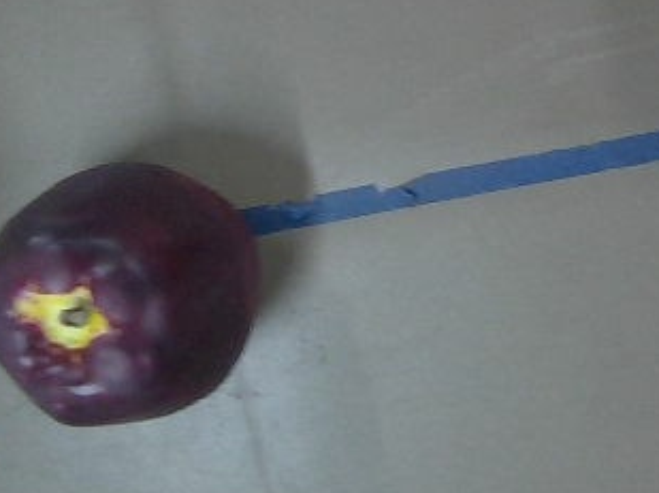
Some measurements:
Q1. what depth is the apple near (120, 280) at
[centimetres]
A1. 26.6 cm

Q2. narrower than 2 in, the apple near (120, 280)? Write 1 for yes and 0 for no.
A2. 0

